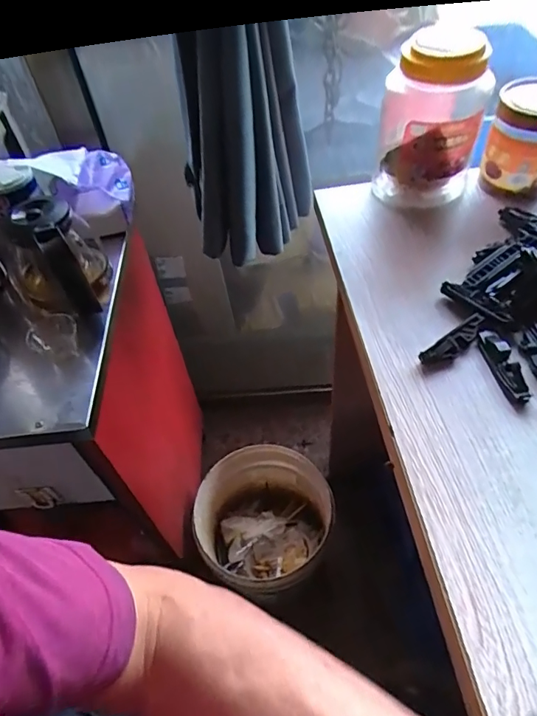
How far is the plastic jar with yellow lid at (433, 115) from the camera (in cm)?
57.2
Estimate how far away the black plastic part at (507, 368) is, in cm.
43.0
